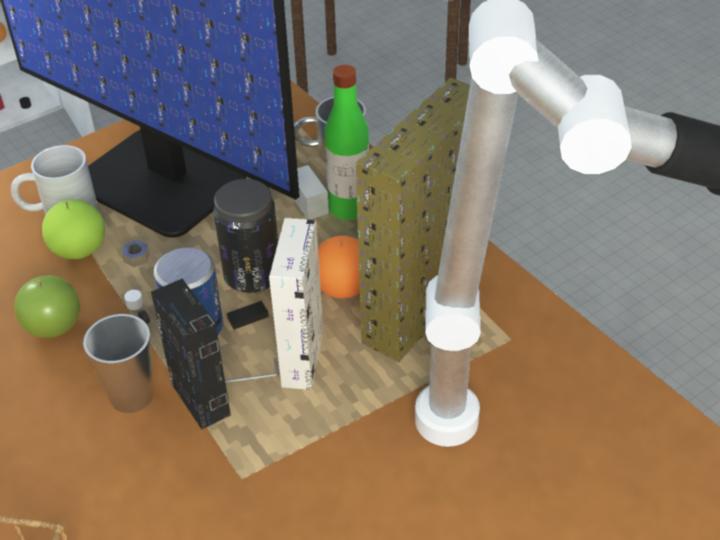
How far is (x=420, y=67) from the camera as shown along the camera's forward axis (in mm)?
3102

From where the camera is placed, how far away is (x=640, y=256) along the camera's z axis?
252.9 cm

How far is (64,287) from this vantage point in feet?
4.50

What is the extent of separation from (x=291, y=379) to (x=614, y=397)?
15.37 inches

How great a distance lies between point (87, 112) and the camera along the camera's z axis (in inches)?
107.27

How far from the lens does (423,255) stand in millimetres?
1281

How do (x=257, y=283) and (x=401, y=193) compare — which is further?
(x=257, y=283)

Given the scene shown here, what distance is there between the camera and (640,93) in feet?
9.81

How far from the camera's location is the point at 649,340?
234.2cm

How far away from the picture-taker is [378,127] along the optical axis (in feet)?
9.53

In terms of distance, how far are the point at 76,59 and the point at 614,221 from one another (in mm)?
1486

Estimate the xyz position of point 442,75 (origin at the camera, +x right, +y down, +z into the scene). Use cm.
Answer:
(23.3, -55.0, 307.1)

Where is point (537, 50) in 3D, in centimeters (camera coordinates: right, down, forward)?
(14.7, -18.1, 90.0)

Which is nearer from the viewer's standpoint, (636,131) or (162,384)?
(636,131)

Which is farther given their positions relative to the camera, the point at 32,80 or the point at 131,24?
the point at 32,80

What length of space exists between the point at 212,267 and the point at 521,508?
1.524 ft

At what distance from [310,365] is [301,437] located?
3.45 inches

